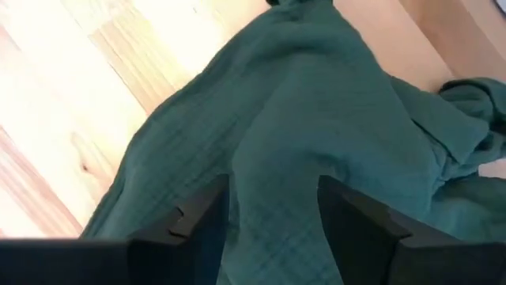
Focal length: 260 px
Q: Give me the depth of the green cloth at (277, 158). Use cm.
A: About 14.8 cm.
